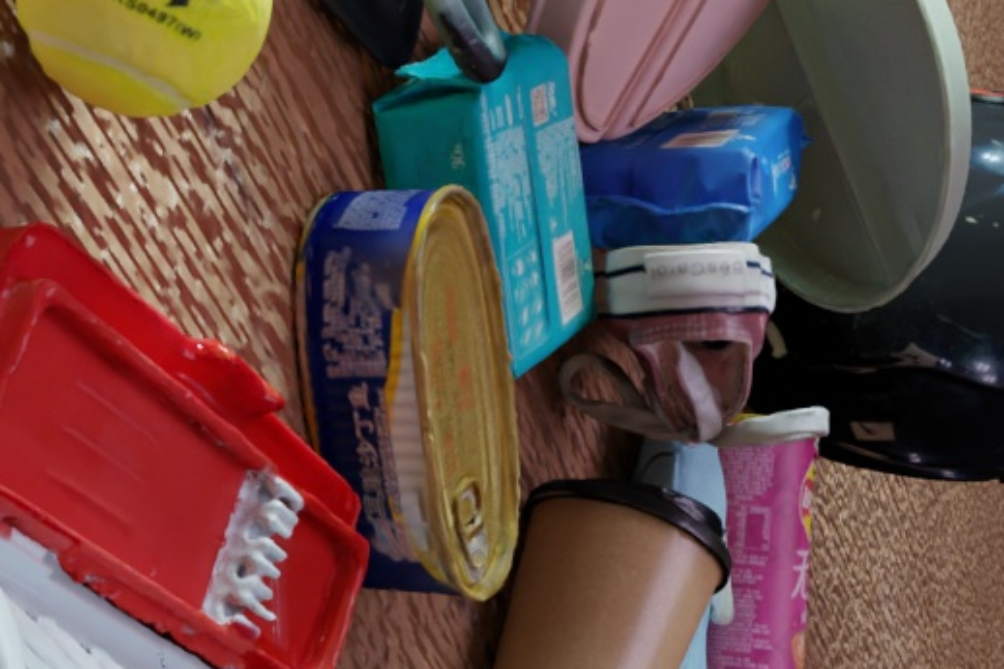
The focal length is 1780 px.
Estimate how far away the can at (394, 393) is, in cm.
62.3
